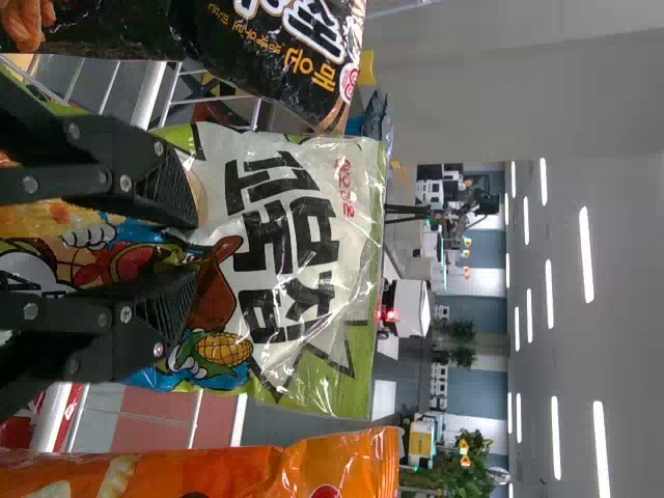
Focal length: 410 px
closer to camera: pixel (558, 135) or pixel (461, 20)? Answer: pixel (461, 20)
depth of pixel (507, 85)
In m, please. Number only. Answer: 1.6
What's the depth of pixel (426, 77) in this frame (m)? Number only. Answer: 1.7
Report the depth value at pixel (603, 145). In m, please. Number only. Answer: 1.8
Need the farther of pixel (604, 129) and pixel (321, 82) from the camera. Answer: pixel (604, 129)
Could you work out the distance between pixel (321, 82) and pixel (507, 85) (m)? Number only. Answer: 1.6
